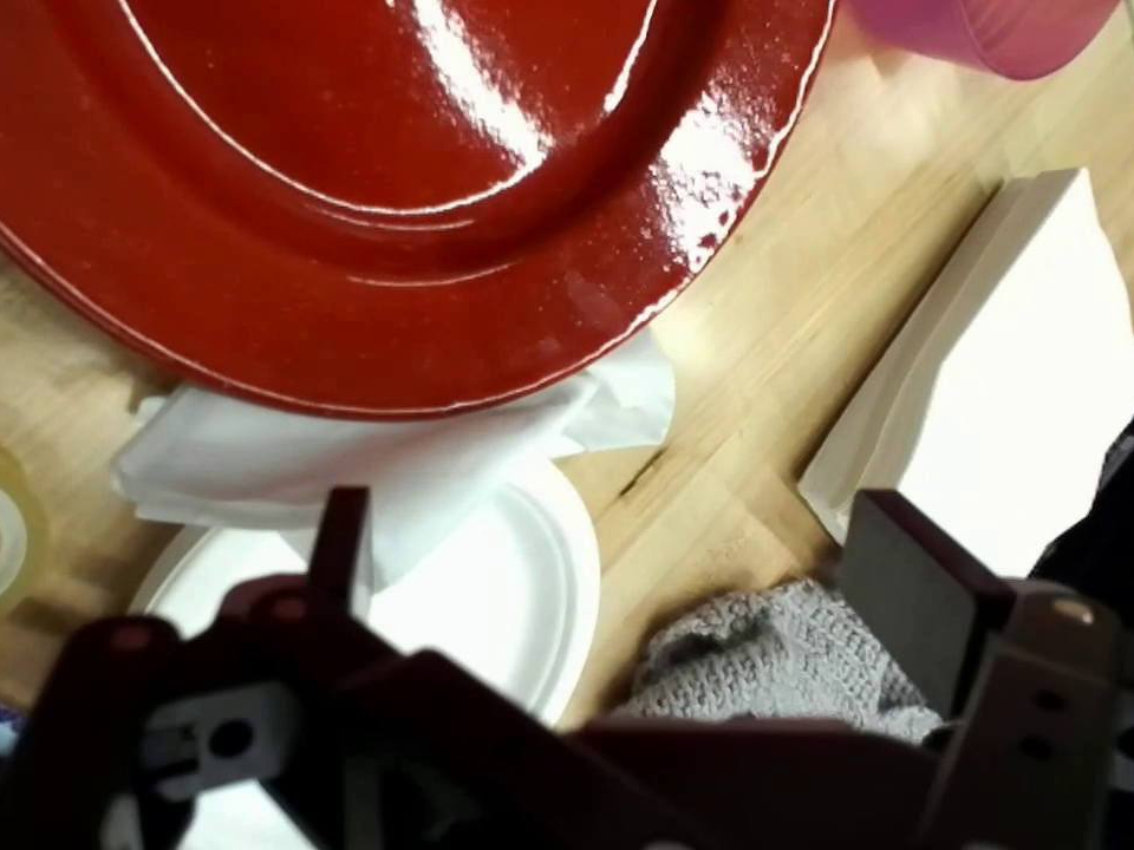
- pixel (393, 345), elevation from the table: 0.020 m.
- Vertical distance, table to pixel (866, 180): 0.000 m.
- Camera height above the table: 0.204 m.
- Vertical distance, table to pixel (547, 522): 0.027 m.
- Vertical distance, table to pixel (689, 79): 0.016 m.
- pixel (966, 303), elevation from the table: 0.031 m.
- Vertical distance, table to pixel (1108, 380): 0.050 m.
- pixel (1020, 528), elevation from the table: 0.048 m.
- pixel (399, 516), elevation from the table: 0.036 m.
